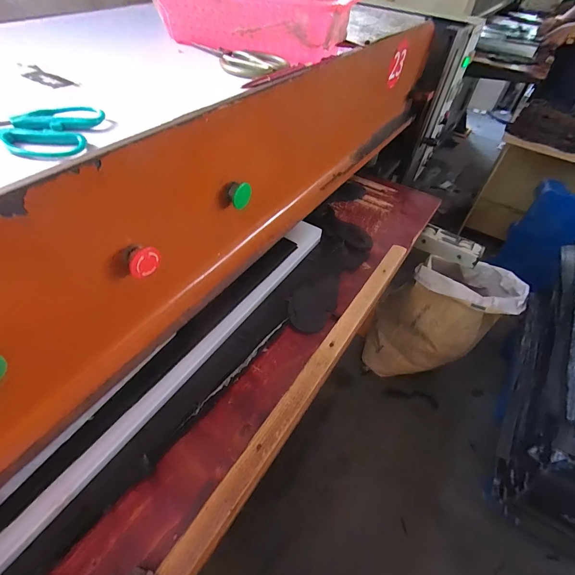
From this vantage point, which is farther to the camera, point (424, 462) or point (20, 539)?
point (424, 462)

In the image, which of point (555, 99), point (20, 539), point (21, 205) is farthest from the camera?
point (555, 99)

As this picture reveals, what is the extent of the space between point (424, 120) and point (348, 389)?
109.1 centimetres

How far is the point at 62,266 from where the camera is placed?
0.317 metres

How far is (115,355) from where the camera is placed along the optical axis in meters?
0.402

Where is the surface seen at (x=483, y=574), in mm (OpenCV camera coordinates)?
(687, 1004, 1129)

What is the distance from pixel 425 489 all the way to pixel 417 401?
325 millimetres

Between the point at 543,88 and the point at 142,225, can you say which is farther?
the point at 543,88

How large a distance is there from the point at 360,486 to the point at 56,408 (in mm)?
1195

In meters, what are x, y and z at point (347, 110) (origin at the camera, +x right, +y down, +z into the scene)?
(0.126, -0.372, 0.679)

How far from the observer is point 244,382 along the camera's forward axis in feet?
1.745

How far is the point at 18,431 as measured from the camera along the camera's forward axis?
0.336 meters

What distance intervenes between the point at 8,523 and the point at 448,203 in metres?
2.363

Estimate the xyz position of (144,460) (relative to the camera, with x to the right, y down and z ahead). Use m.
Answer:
(-0.196, 0.238, 0.442)

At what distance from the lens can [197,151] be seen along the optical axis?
1.238 ft

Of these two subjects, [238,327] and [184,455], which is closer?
[184,455]

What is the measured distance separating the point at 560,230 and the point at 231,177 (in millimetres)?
1654

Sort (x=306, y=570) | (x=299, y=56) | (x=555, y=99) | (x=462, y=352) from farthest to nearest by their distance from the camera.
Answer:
(x=555, y=99) > (x=462, y=352) > (x=306, y=570) > (x=299, y=56)

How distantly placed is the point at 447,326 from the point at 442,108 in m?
0.773

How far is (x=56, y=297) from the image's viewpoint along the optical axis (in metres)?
0.327

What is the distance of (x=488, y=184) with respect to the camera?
186.8 cm

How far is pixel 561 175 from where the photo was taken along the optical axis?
5.229 ft

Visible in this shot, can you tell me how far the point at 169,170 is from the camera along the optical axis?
1.179 ft
